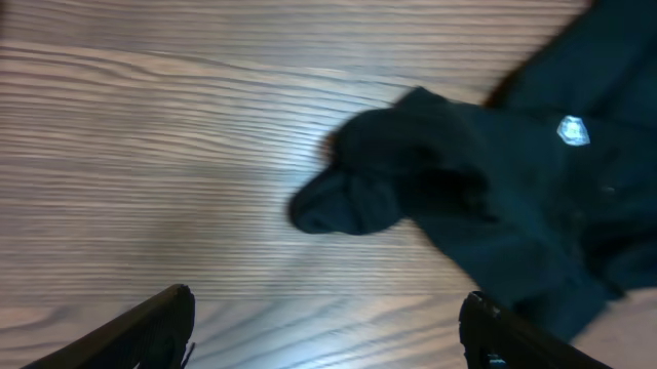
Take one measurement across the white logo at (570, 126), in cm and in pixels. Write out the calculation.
Actual span ≈ 2.5 cm
Edge pixels: (567, 115), (576, 146)
Apparent span = √((576 - 567)² + (146 - 115)²) = 32 px
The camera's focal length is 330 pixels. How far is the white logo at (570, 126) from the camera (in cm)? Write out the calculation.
Depth = focal length · actual span / apparent span = 330 · 2.5 / 32 = 25.8 cm
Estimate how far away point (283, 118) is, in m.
0.232
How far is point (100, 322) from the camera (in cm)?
20.7
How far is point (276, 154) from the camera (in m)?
0.230
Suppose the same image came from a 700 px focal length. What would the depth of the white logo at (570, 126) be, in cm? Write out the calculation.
Depth = focal length · actual span / apparent span = 700 · 2.5 / 32 = 54.7 cm
